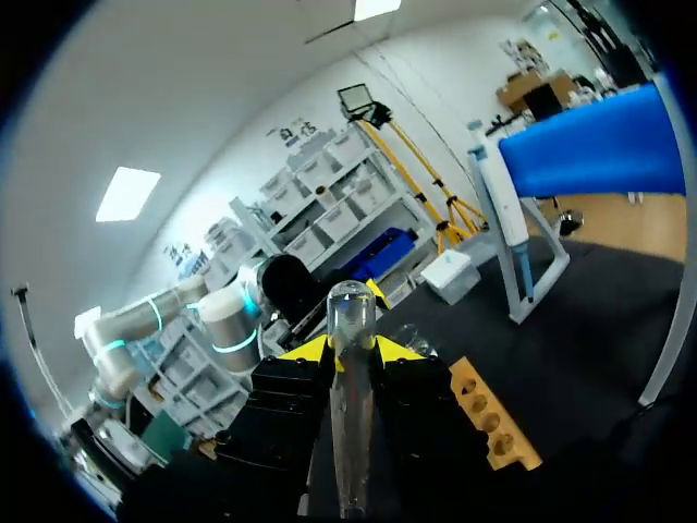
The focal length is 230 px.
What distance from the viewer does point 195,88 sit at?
110.4 cm

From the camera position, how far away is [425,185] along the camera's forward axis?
2.212 metres

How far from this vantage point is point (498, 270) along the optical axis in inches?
17.54

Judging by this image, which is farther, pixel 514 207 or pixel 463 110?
pixel 463 110

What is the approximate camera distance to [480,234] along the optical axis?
1.872 feet

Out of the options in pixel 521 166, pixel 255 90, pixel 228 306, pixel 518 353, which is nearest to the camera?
pixel 521 166

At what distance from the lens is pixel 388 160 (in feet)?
5.339

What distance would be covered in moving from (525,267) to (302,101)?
262.9 cm

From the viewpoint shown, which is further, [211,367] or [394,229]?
[211,367]

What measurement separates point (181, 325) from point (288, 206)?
5.542 feet

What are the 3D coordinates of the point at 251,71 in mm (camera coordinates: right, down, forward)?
(-900, -1618, 1387)

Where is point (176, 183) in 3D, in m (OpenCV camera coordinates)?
(-1.974, -0.801, 1.924)

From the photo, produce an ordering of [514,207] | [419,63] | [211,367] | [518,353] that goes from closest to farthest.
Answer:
1. [514,207]
2. [518,353]
3. [419,63]
4. [211,367]

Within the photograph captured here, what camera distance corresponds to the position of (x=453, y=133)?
7.177ft

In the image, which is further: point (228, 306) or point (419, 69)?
point (419, 69)

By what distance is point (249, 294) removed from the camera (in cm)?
40.3

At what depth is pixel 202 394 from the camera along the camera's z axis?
2073 millimetres

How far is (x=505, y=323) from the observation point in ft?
1.051

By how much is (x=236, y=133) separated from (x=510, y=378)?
287.0cm

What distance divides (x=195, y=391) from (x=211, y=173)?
2705 millimetres

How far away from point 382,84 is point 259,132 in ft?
4.855

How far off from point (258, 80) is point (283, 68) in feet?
0.930

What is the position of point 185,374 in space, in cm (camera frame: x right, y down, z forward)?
(-213.3, 151.7, 204.9)
